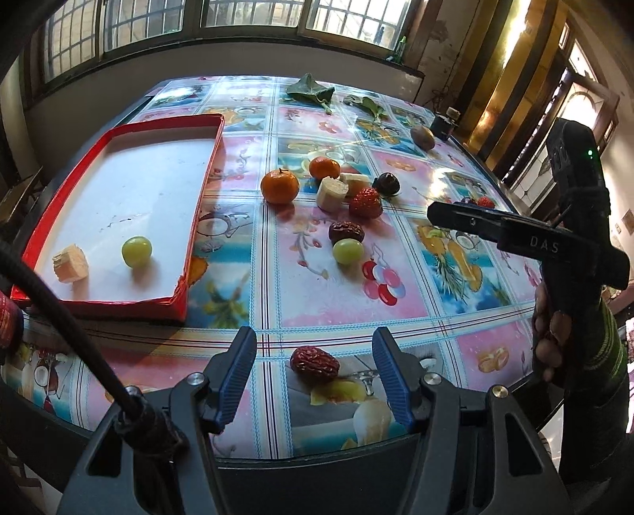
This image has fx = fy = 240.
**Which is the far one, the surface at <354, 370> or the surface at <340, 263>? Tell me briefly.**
The surface at <340, 263>, by depth.

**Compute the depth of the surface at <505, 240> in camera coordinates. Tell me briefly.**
The camera is 4.0 inches from the surface at <505, 240>.

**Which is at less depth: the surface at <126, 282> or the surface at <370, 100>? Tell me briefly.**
It's the surface at <126, 282>.

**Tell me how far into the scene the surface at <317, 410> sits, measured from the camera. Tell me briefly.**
Maybe 5.1 inches.

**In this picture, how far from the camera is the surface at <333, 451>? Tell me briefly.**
Approximately 4.6 inches.

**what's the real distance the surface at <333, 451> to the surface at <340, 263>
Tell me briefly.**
5.7 inches

